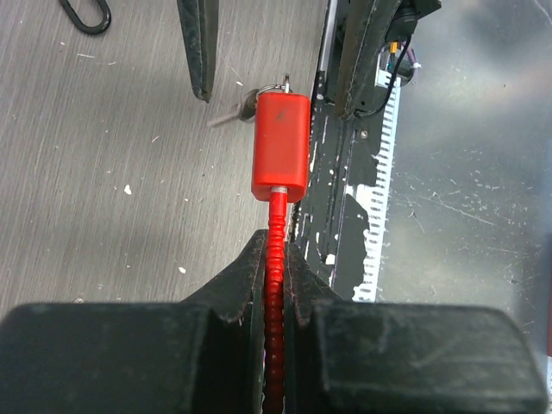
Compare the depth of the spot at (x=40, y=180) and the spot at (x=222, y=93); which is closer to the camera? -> The spot at (x=40, y=180), I think.
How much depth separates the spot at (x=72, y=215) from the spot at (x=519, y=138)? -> 0.212 m.
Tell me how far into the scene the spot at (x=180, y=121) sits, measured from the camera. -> I'd say 0.394 m.
